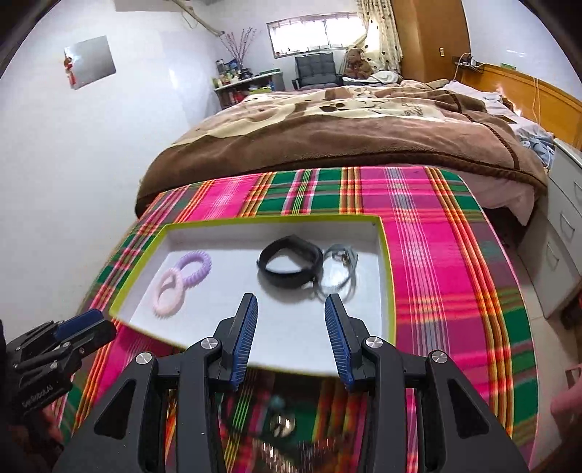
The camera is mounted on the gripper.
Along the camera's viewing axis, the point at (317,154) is 62.0 cm out.
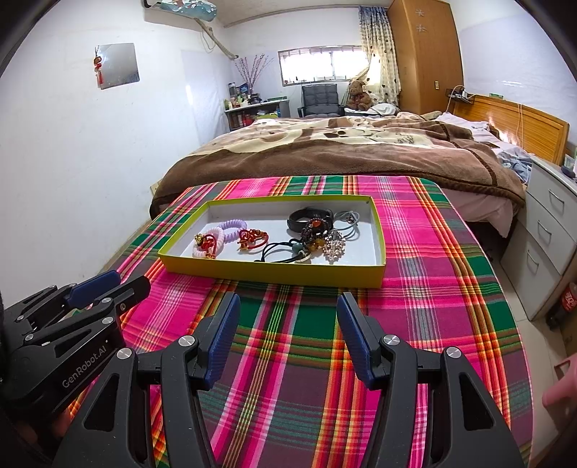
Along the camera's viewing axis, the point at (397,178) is 42.3 cm out.
